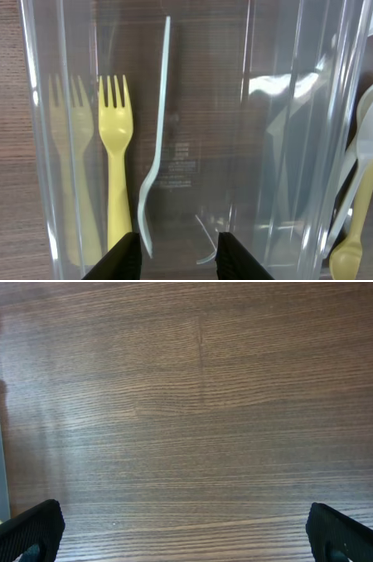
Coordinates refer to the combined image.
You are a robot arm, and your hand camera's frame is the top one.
- lateral offset of the pale white fork at column 157, row 142 from the gripper fingers (m)?
- The left/right gap between the gripper fingers and the pale white fork at column 157, row 142 measures 0.020 m to the left.
- Am I, at my fingertips, closer than 0.3 m to the yellow fork at column 112, row 158? Yes or no?
- Yes.
- Determine the axial distance between the fingertips and the pale white fork at column 157, row 142. Measure in m.
- The pale white fork at column 157, row 142 lies ahead of the gripper tips, along the gripper axis, by 0.129 m.
